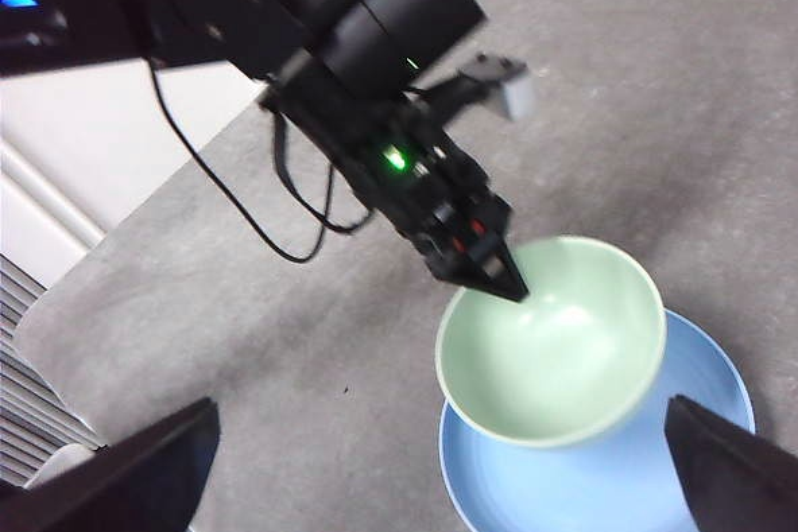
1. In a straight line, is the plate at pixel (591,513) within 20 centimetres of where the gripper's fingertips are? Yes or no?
no
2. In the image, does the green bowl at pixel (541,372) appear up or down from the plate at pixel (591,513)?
up
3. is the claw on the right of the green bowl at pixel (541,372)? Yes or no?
no
